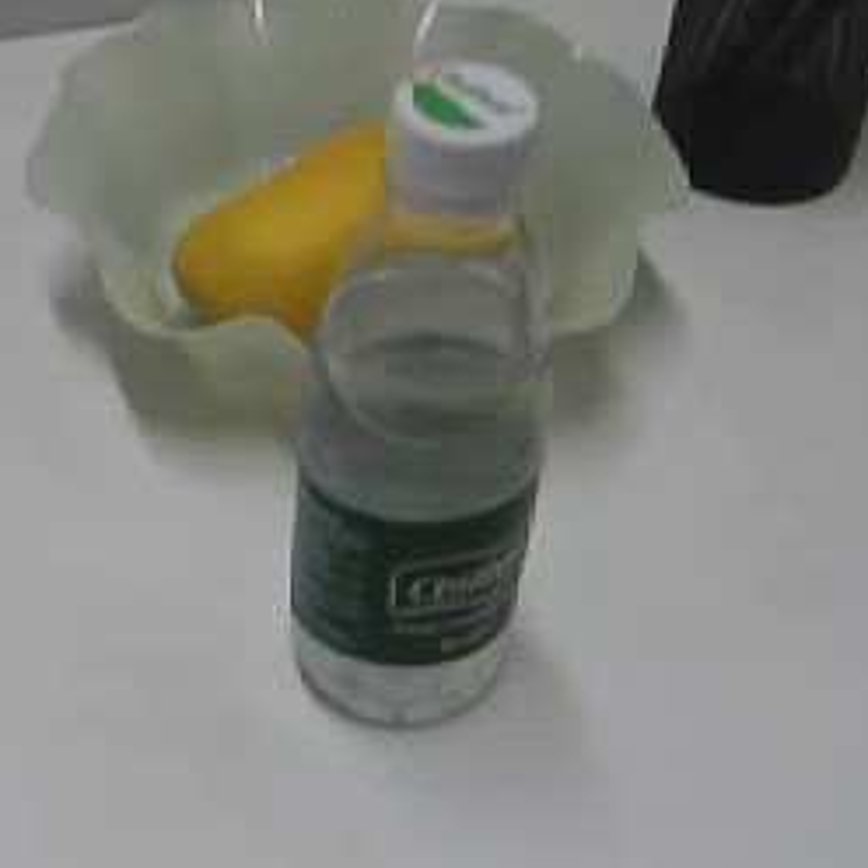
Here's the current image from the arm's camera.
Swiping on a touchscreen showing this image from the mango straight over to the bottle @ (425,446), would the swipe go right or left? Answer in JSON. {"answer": "right"}
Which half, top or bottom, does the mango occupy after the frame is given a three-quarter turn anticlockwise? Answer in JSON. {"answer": "top"}
